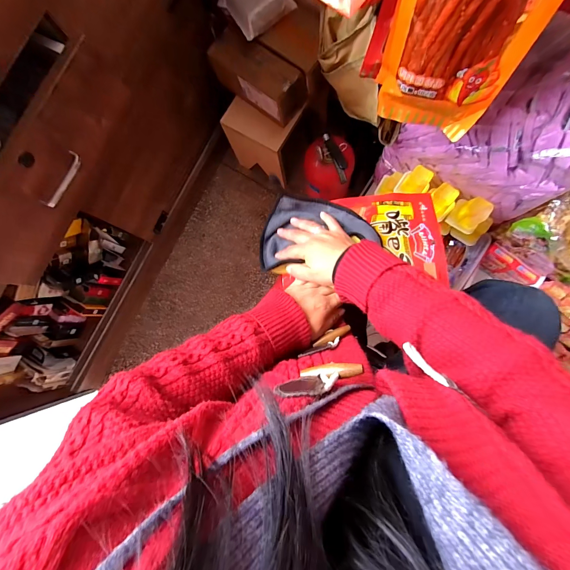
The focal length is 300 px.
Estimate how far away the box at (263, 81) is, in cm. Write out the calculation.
Edge pixels: (211, 44), (301, 106)
Actual span ≈ 29.7 cm
Span in the image = sqrt((301 - 211)^2 + (106 - 44)^2) = 109 px
Depth = focal length * actual span / span in the image = 300 * 29.7 / 109 = 81.7 cm
